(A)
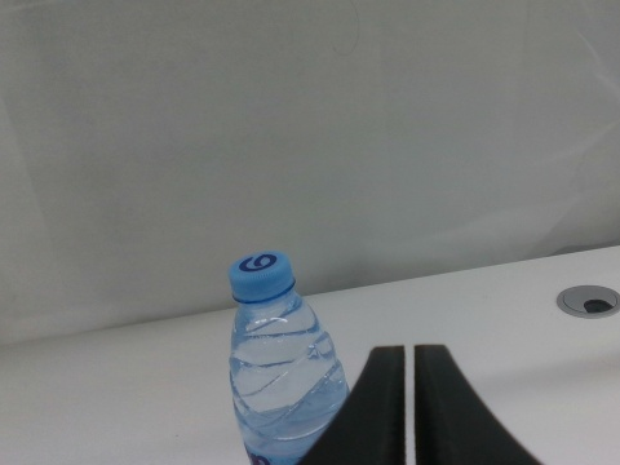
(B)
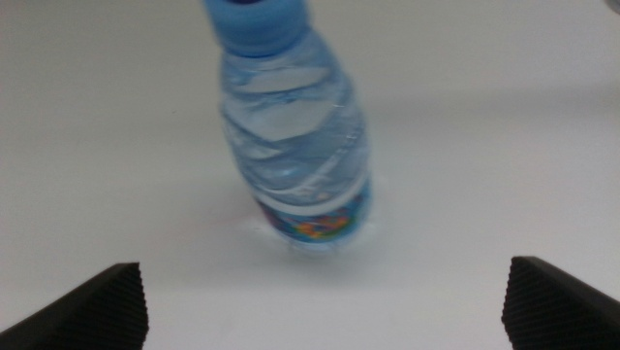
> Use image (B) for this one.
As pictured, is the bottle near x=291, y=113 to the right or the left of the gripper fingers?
left
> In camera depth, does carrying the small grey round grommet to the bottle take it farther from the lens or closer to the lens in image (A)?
closer
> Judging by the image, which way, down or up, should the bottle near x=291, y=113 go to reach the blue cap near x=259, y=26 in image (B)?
up
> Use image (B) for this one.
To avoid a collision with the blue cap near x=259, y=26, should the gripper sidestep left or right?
right
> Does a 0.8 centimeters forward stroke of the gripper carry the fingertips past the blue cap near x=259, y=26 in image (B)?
No
